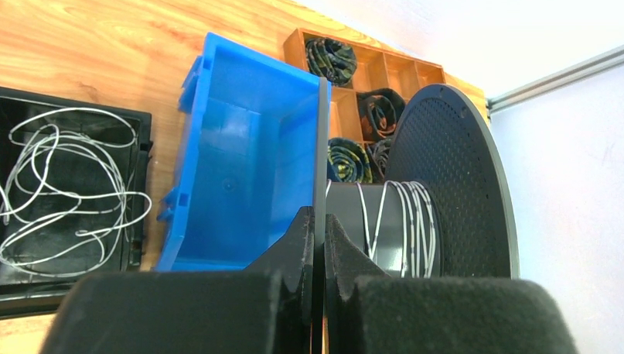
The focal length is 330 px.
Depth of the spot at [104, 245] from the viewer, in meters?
I'd say 0.333 meters.
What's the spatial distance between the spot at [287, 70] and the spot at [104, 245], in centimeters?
About 26.3 centimeters apart.
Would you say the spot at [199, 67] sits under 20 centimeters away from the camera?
no
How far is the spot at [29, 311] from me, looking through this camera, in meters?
The spot at [29, 311] sits about 0.280 meters away.
